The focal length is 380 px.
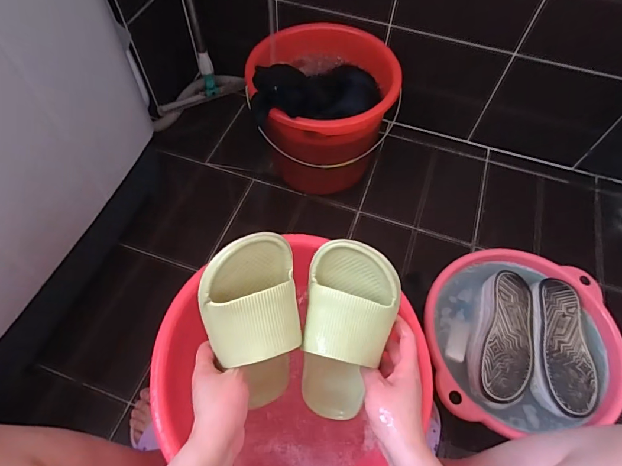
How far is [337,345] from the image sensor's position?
417 millimetres

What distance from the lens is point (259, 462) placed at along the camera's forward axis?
565 millimetres

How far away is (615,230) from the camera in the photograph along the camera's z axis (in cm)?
101.8

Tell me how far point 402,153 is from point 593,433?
853 millimetres

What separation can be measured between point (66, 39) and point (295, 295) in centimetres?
52.5

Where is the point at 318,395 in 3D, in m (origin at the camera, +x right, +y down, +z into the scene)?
(0.010, 0.210, 0.491)

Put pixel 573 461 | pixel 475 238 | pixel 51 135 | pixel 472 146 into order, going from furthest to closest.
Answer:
pixel 472 146, pixel 475 238, pixel 51 135, pixel 573 461

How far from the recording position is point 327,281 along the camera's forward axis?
1.483ft

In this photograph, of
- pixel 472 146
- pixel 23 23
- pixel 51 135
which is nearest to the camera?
pixel 23 23

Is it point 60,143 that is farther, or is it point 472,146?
point 472,146

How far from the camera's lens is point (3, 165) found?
0.55 m

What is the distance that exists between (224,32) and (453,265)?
1.07 meters

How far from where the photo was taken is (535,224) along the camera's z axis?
1.01 meters

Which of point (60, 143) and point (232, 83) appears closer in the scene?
point (60, 143)

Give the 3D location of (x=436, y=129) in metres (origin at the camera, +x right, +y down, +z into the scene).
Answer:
(0.389, -0.320, 1.174)

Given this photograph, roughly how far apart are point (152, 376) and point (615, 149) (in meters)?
1.25

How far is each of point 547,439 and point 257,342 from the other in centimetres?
33.6

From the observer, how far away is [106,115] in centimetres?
69.0

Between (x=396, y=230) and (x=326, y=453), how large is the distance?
0.57m

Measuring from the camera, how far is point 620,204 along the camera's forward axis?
1.01 m

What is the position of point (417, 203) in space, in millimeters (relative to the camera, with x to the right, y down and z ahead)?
(297, -81, 1053)

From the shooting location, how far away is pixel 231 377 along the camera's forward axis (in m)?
0.40

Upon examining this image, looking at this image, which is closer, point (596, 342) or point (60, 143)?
point (60, 143)
